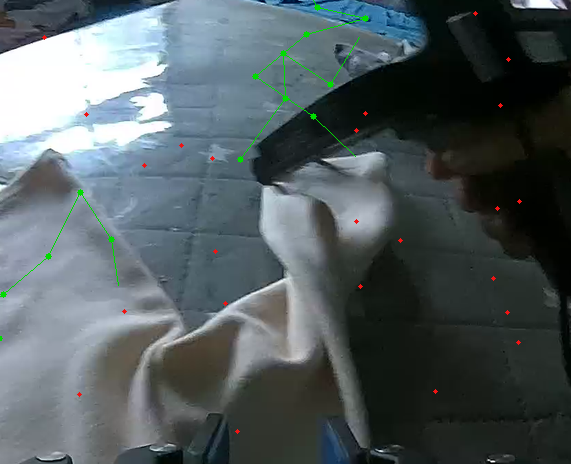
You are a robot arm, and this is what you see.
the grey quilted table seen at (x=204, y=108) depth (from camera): 15.8 inches
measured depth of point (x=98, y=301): 8.8 inches
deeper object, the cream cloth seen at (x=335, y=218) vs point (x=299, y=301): The cream cloth seen at (x=335, y=218)
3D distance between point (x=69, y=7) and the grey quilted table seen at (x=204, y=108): 69.3 inches
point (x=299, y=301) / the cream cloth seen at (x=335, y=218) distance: 2.1 inches
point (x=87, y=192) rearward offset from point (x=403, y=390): 3.3 inches
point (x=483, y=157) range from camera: 6.8 inches
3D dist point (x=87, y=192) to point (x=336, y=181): 5.8 inches
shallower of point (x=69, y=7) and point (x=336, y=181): Point (x=336, y=181)
